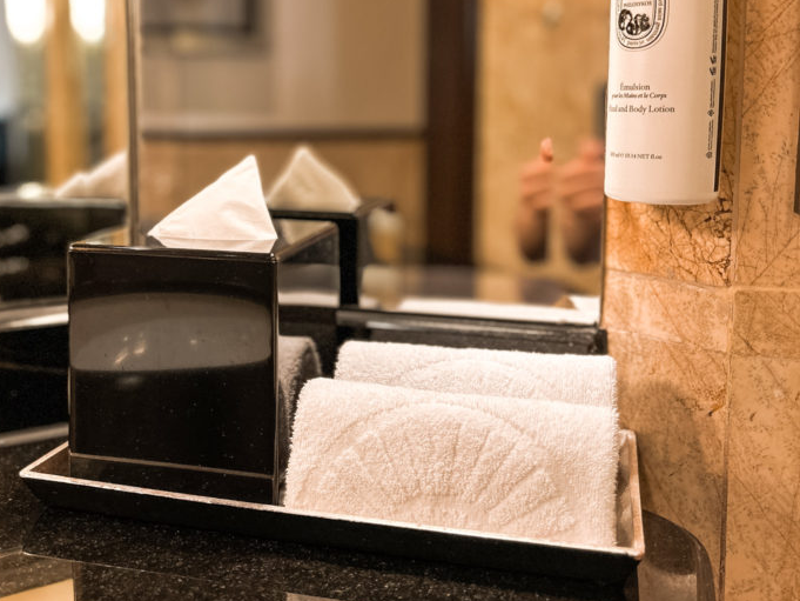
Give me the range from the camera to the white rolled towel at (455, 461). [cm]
69.6 centimetres
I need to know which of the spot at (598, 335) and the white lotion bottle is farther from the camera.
the spot at (598, 335)
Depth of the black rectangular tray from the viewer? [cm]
70.1 centimetres
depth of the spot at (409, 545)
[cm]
69.4 centimetres
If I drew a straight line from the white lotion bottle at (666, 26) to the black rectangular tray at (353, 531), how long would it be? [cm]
36.5 centimetres
